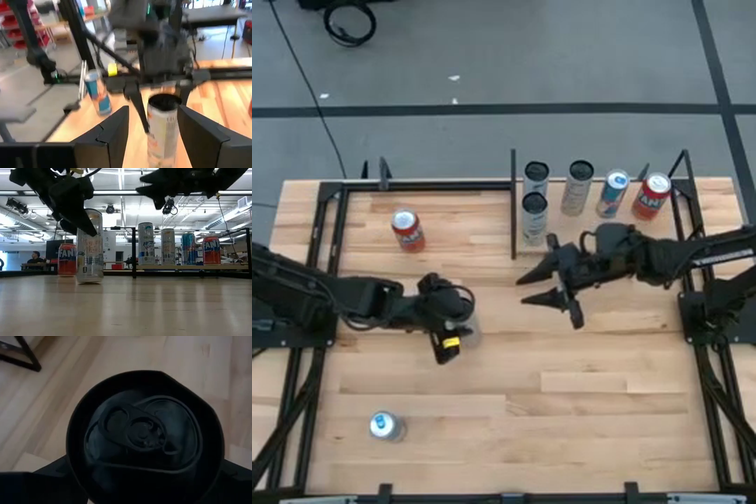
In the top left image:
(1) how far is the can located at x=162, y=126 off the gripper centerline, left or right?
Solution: 2.4 centimetres to the right, more or less.
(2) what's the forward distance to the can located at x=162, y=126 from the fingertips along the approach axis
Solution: The can located at x=162, y=126 is 9.8 centimetres ahead.
